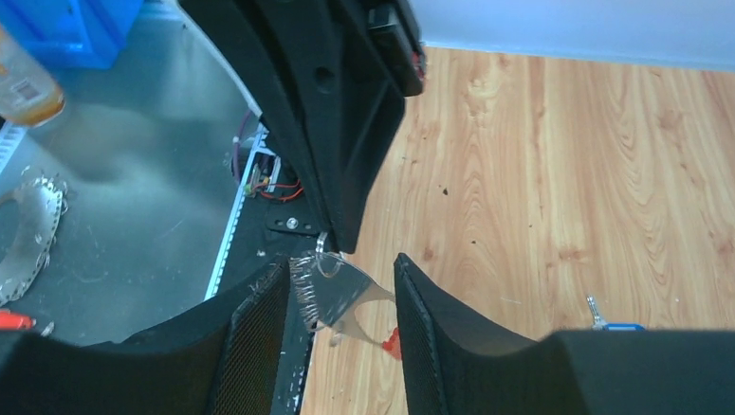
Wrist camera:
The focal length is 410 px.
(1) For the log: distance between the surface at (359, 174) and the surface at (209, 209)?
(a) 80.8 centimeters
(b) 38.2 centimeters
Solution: b
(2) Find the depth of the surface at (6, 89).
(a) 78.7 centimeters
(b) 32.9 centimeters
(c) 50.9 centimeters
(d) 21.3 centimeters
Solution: c
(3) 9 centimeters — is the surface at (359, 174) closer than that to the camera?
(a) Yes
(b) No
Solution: b
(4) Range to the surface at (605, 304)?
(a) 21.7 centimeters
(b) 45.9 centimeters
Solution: b
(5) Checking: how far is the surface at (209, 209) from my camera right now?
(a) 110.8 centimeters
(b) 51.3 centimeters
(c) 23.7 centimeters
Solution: b
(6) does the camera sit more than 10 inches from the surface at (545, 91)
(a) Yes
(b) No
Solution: a
